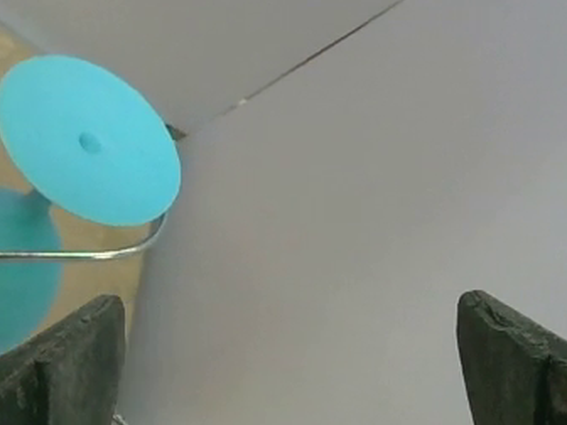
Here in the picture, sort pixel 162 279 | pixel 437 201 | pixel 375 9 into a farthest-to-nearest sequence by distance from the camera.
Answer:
pixel 162 279 → pixel 375 9 → pixel 437 201

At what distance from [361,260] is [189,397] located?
0.201 meters

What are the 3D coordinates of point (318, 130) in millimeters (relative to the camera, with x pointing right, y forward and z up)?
(33, 635, 78)

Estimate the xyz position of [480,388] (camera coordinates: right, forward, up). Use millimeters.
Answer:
(40, 132, -36)

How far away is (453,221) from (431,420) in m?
0.141

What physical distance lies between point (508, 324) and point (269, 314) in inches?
17.83

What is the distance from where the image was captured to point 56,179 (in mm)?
230

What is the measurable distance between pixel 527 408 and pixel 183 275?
1.942 ft

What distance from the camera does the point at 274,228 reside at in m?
0.612

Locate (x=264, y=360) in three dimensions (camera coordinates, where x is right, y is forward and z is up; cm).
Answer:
(-1.6, 54.1, -12.1)

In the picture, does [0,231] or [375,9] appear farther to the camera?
[375,9]

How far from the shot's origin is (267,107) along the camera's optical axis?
71.6 cm

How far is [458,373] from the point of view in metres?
0.414

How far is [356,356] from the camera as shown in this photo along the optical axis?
0.477 meters

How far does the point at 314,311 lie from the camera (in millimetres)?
528

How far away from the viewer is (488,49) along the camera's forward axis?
1.724 feet

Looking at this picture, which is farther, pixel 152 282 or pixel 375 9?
pixel 152 282

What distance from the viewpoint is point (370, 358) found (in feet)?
1.535

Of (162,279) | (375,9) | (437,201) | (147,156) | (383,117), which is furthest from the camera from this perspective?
(162,279)

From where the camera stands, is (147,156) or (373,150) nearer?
(147,156)

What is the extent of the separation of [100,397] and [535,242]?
350 mm

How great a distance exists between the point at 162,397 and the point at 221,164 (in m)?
0.256

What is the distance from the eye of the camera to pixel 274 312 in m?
0.559
